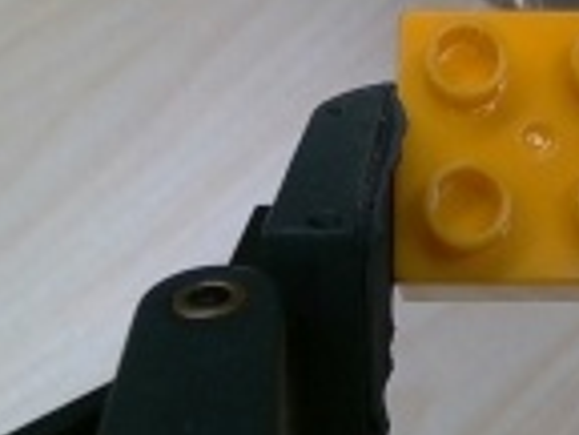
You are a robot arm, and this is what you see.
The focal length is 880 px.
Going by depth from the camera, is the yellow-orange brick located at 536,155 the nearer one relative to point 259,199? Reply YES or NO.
YES
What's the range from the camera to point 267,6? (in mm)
approx. 273 mm
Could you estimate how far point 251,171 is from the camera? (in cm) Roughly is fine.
approx. 25 cm
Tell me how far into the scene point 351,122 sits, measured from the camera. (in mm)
approx. 96 mm
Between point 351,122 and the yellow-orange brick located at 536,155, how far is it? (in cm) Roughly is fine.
approx. 2 cm
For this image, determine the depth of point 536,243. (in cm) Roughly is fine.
approx. 9 cm
